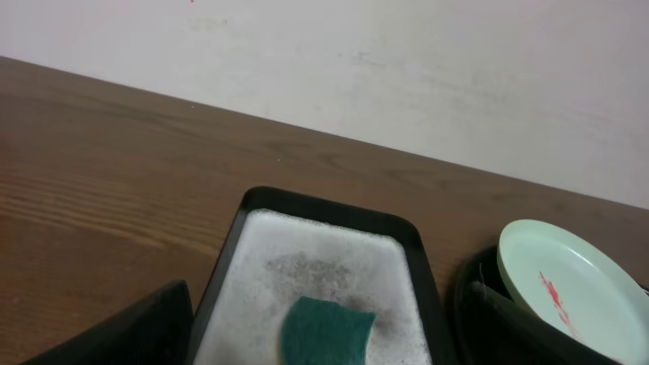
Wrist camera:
The gripper is lined up with the green sponge once it moves 0.0 cm to the right and 12.8 cm down.
The lateral move that lines the hand up with the foamy metal tray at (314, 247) is 1.2 cm to the left.
The z-distance from the camera to the foamy metal tray is 33.4 cm.
For the fingertips to be even with the green sponge, the arm must advance 9.7 cm.
